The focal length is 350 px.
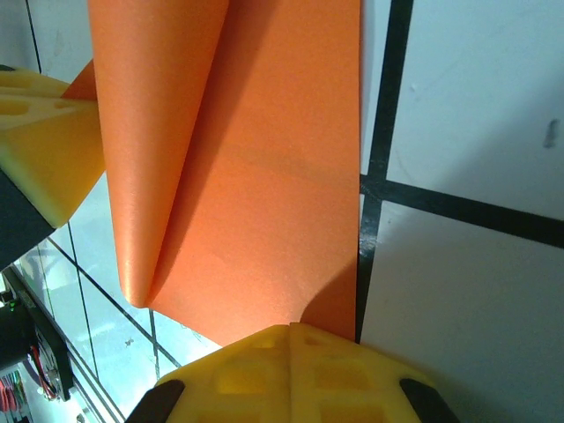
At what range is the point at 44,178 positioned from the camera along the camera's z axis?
0.10 meters

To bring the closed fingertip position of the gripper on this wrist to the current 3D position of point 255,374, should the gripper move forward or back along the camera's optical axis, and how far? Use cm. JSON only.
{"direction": "back", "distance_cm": 2.3}

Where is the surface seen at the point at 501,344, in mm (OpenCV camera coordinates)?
(37, 22, 58)

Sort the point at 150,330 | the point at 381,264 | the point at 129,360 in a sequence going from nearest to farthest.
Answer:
the point at 381,264 → the point at 150,330 → the point at 129,360

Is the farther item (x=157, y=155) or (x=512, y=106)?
(x=157, y=155)

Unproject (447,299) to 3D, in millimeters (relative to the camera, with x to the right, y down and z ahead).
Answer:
(30, 15, 63)

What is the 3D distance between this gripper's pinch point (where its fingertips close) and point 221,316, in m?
0.03

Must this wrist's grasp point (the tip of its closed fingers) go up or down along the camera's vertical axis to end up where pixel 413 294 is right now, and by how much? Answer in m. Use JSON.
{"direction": "up", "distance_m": 0.019}

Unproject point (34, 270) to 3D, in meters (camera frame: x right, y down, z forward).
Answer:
(-0.240, 0.054, 0.335)

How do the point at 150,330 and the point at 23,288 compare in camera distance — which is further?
the point at 23,288

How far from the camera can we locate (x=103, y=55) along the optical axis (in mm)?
73

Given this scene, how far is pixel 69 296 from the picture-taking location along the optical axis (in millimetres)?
261

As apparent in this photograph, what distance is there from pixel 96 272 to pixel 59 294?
11.5 cm

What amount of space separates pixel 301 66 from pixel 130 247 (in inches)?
3.11

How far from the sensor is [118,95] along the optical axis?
7.7 centimetres

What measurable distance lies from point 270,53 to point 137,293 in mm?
102

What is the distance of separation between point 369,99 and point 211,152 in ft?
0.16

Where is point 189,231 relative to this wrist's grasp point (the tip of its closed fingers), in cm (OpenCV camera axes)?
(-3.2, -2.9, 2.1)

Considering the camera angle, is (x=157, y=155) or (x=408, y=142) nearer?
(x=408, y=142)

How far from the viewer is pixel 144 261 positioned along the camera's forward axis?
11.9cm

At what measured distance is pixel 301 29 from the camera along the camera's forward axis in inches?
2.70

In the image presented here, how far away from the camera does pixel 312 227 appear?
0.08 metres

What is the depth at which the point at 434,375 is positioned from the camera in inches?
2.69

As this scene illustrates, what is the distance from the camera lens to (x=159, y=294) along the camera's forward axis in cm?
14.2

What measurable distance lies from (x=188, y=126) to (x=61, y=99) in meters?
0.05

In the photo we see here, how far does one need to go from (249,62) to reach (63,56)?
0.13 m

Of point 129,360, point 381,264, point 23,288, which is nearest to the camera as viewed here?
point 381,264
